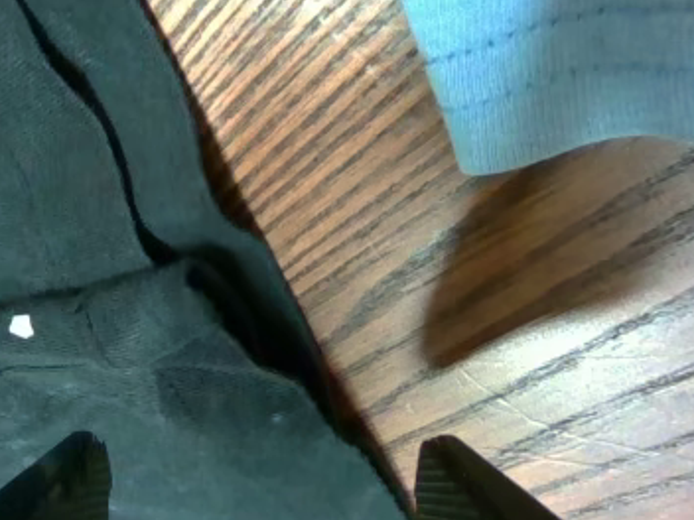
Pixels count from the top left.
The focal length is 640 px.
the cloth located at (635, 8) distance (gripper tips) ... 76 mm.
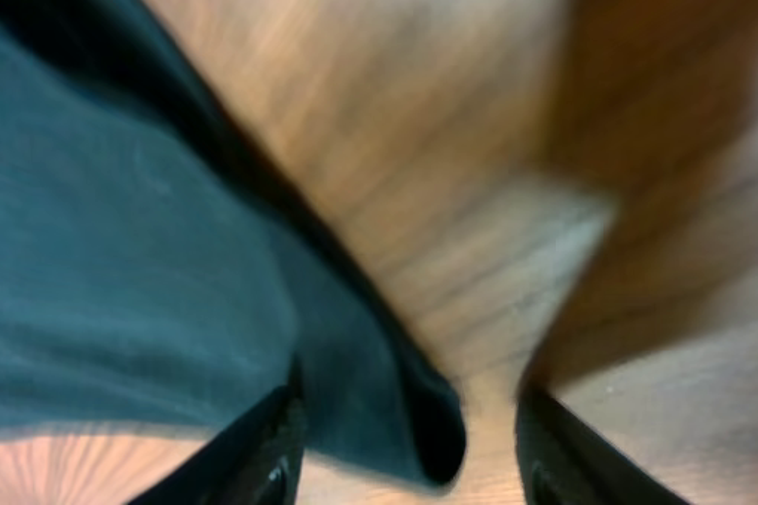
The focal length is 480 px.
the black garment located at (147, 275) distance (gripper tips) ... 57 mm.
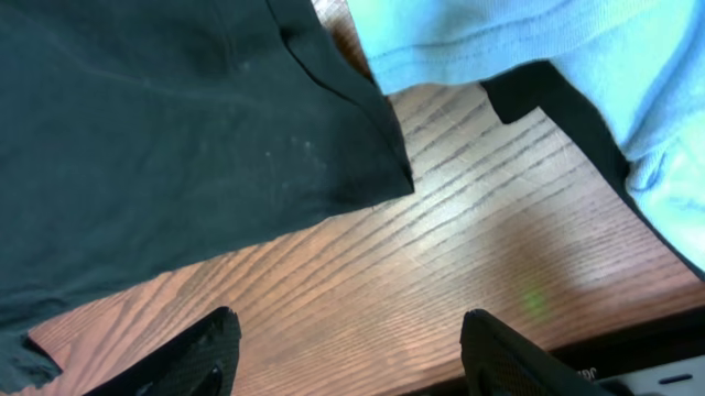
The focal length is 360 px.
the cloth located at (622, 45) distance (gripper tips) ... 129 mm.
